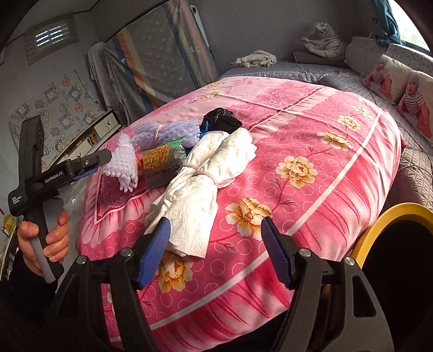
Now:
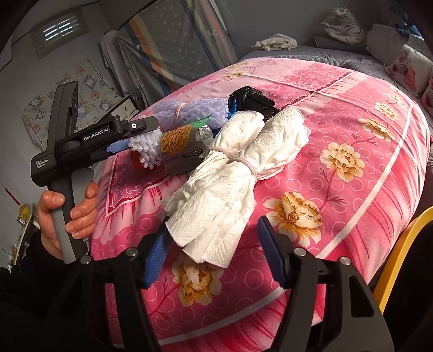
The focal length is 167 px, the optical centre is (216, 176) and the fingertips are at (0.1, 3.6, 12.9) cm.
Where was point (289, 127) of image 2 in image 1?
[240, 146]
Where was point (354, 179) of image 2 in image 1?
[306, 185]
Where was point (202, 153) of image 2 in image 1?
[178, 168]
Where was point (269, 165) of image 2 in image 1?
[226, 177]
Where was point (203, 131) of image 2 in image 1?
[177, 151]
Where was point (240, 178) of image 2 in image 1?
[208, 188]
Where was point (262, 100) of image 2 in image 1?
[231, 121]
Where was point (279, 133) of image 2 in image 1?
[234, 151]
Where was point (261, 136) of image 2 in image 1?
[220, 153]
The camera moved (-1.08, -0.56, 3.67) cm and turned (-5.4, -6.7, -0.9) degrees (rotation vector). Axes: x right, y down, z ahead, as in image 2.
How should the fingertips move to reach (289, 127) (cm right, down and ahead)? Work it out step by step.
Match in image 1: (240, 146)
Lens distortion: too large to triangulate
Depth by eye ≈ 13.0 cm
Right of the camera ≈ 6.3 cm
Down from the camera ≈ -4.2 cm
Offset = (right, down, depth) − fingertips = (6.3, -4.2, 13.0) − (0.1, 3.6, 12.9) = (6.2, -7.8, 0.1) cm
Between the fingers? no
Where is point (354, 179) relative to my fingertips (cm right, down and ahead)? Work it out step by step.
Match in image 1: (306, 185)
Lens distortion: too large to triangulate
Depth by eye ≈ 11.2 cm
Right of the camera ≈ 12.5 cm
Down from the camera ≈ 0.3 cm
Offset = (right, down, depth) − fingertips = (12.5, 0.3, 11.2) − (0.1, 3.6, 12.9) = (12.4, -3.3, -1.7) cm
Between the fingers? no
